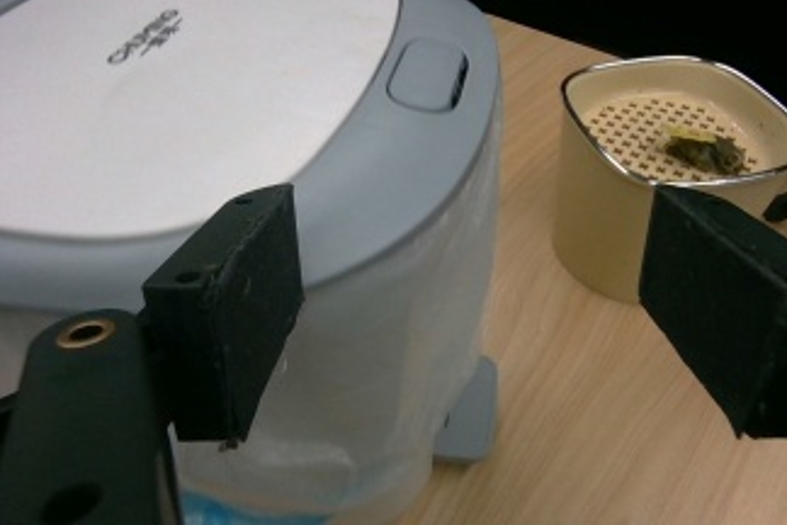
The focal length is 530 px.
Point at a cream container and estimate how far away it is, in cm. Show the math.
Pixel: (601, 222)
Opposite edges: (554, 224), (752, 80)
Size in the image = sqrt((752 - 554)^2 + (224 - 80)^2) = 245 px
True size ≈ 17.5 cm
Distance = focal length * true size / size in the image = 530 * 17.5 / 245 = 37.9 cm
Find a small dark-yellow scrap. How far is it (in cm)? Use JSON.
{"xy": [703, 151], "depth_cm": 34.7}
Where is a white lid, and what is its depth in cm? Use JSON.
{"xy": [166, 88], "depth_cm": 15.8}
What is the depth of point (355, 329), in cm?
12.8
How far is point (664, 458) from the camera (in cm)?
32.5
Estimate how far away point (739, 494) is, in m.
0.310
